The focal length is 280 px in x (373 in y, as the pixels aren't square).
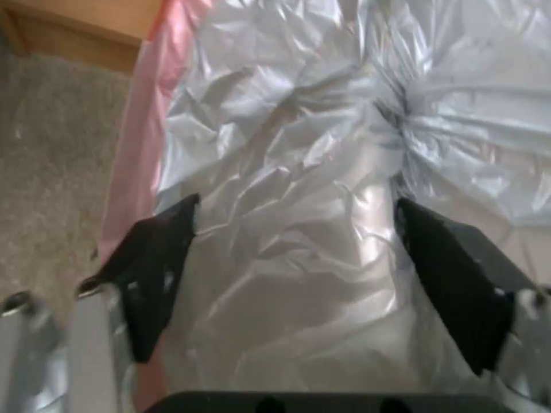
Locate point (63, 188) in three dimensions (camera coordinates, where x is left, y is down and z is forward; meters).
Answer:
(0.273, -0.016, 0.355)

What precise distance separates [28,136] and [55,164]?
4.6cm

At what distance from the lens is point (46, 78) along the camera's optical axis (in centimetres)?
38.5

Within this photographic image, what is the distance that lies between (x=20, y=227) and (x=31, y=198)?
0.094 ft

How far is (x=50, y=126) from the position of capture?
1.213 feet

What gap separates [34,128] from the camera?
36.4 centimetres

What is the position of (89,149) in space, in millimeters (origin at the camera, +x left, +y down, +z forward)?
(254, -56, 378)

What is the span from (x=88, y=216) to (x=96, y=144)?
7.9cm

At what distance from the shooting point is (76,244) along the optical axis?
343 mm

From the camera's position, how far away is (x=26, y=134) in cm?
36.1

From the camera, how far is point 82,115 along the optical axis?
0.385 m

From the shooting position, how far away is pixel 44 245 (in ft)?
1.093

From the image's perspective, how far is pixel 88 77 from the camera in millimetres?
402

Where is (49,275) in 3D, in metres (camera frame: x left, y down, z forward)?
(0.267, 0.062, 0.325)

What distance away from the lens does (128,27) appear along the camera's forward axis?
1.132ft
